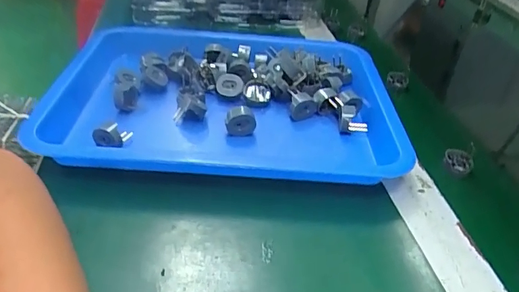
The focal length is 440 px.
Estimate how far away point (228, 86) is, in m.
0.465
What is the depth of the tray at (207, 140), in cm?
45.5
